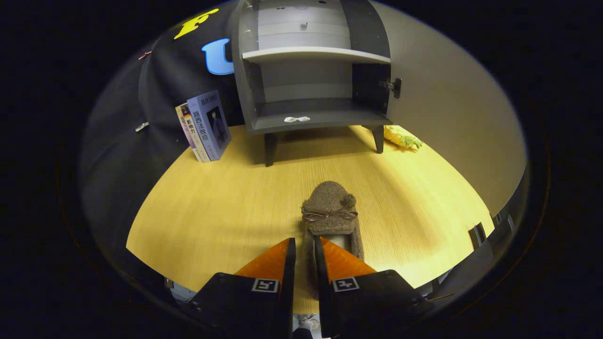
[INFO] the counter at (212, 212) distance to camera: 0.274 m
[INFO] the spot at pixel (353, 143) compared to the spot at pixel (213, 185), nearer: the spot at pixel (213, 185)
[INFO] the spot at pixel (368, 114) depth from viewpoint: 0.345 m
